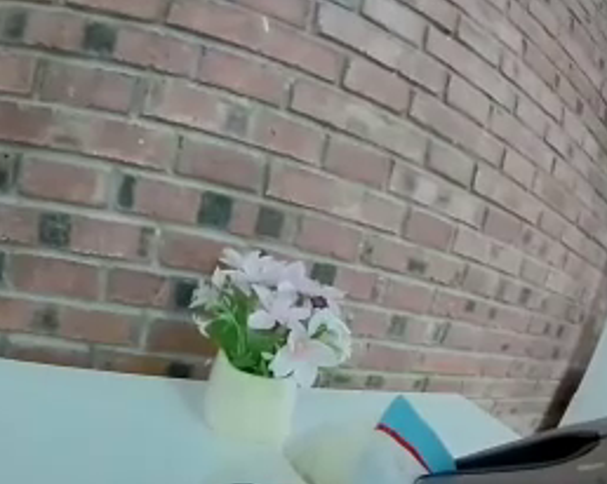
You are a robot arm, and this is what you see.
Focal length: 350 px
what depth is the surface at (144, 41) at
The surface at (144, 41) is at a depth of 37.6 centimeters.
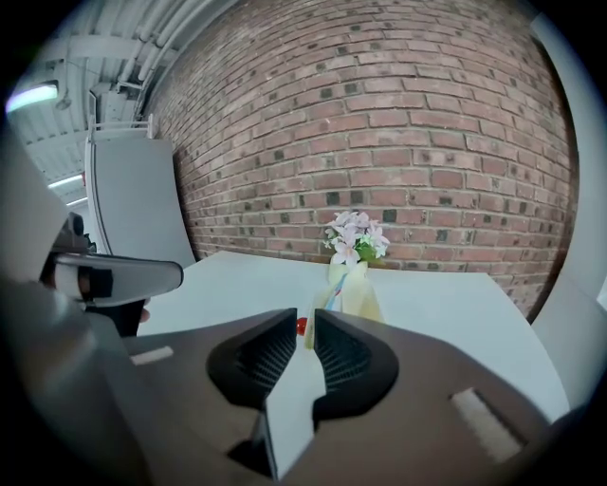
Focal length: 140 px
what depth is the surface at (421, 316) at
The surface at (421, 316) is at a depth of 23.8 centimeters.
